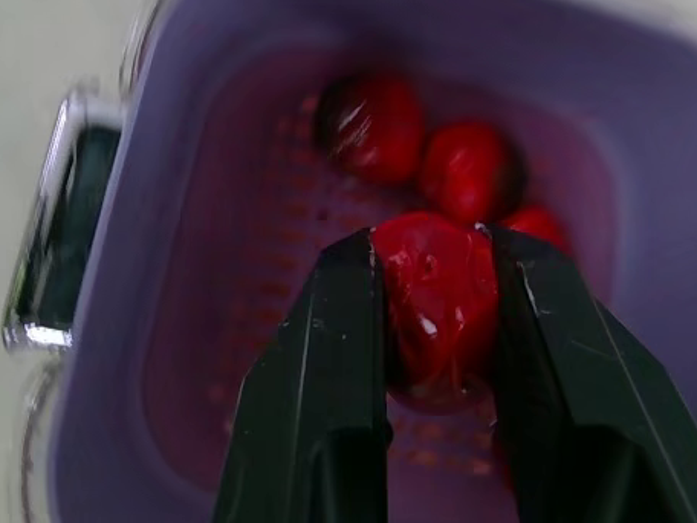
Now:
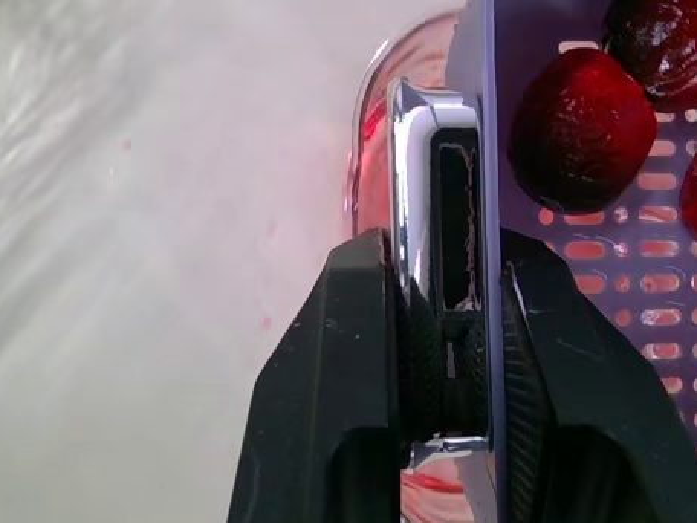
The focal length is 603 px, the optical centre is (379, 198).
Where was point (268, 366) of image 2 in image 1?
on the gripper
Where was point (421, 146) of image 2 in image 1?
moved
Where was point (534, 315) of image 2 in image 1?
on the gripper
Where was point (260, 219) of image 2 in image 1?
hidden
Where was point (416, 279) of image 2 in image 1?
moved
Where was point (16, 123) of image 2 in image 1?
out of view
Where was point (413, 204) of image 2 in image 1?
moved
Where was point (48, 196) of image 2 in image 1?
out of view
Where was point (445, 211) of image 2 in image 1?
moved
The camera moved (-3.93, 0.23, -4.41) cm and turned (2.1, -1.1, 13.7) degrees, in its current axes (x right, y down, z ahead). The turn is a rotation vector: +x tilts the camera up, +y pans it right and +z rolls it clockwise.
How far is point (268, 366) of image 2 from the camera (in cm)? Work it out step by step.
Same point in image 1: it moves with the camera, so can't triangulate
Estimated depth ~ 6.5 cm
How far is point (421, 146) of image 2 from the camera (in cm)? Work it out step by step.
Same point in image 1: it moved, so can't triangulate
Estimated depth ~ 7.2 cm
